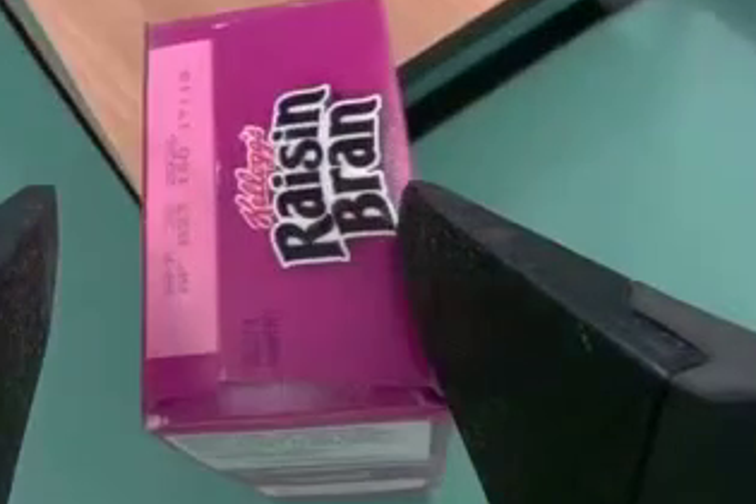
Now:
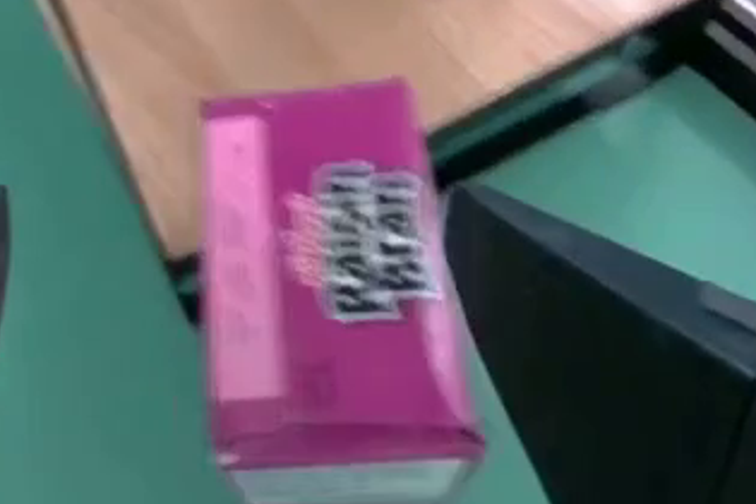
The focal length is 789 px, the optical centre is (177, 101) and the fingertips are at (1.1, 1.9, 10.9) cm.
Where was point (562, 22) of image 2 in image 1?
out of view
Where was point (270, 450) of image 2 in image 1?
[202, 413]
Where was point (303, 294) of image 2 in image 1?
[248, 237]
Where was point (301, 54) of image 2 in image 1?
out of view
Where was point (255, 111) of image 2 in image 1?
[208, 34]
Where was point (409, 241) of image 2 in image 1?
[369, 172]
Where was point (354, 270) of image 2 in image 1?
[304, 208]
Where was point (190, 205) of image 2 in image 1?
[142, 145]
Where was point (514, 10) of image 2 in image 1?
out of view
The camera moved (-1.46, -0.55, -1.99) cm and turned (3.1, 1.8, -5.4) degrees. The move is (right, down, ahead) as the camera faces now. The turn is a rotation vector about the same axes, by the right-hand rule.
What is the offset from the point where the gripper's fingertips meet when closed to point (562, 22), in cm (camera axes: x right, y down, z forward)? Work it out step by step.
Match in image 1: out of view, so can't triangulate
Depth ≈ 24.6 cm
Right of the camera = (x - centre x) * depth / focal length = (562 - 177) * 24.6 / 789 = 12.0 cm
Down from the camera = (y - centre y) * depth / focal length = (22 - 101) * 24.6 / 789 = -2.5 cm
From the fingertips = (right, down, depth) - fingertips = (12.0, -2.5, 24.6) - (1.1, 1.9, 10.9) = (10.9, -4.4, 13.7) cm
Between the fingers? no
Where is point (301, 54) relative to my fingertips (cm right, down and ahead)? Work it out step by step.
Match in image 1: out of view, so can't triangulate
Depth ≈ 25.6 cm
Right of the camera = (x - centre x) * depth / focal length = (301 - 177) * 25.6 / 789 = 4.0 cm
Down from the camera = (y - centre y) * depth / focal length = (54 - 101) * 25.6 / 789 = -1.5 cm
From the fingertips = (right, down, depth) - fingertips = (4.0, -1.5, 25.6) - (1.1, 1.9, 10.9) = (2.9, -3.4, 14.7) cm
Between the fingers? no
